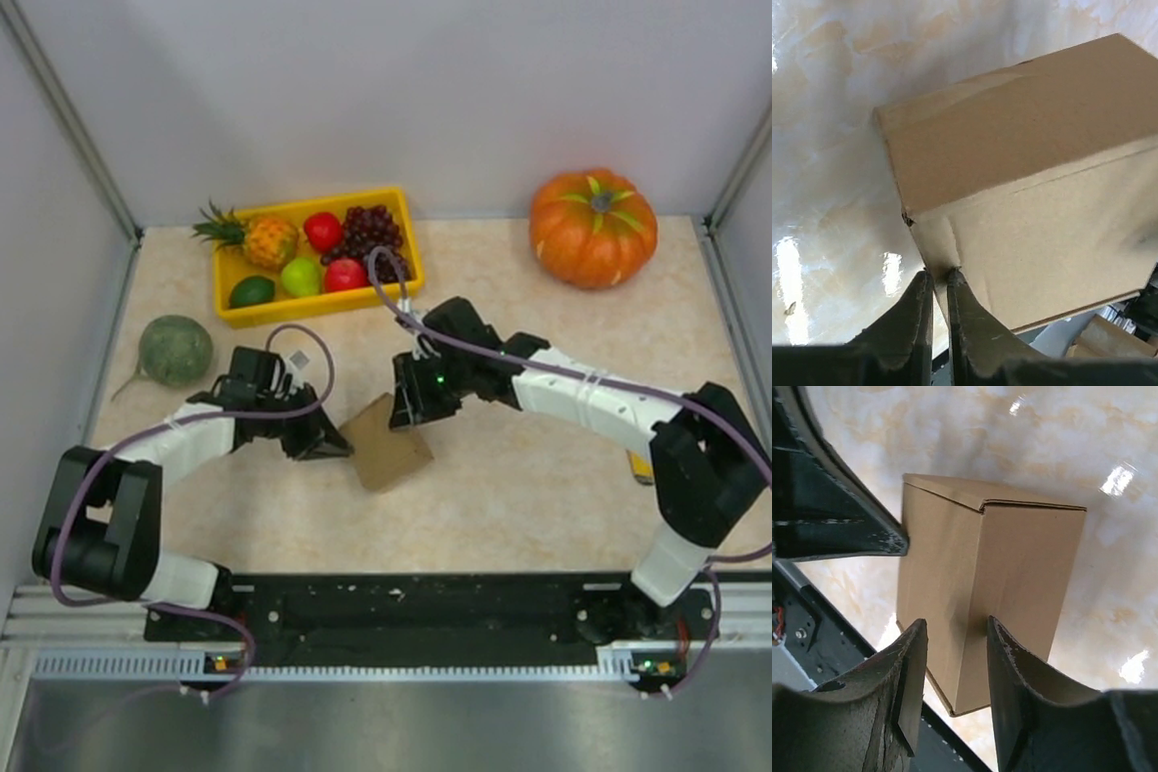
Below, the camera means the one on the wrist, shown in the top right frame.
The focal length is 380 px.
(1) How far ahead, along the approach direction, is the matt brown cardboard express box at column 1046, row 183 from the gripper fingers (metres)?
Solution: Around 0.007 metres to go.
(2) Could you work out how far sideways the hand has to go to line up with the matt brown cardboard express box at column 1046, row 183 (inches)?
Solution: 1.3 inches to the right, roughly.
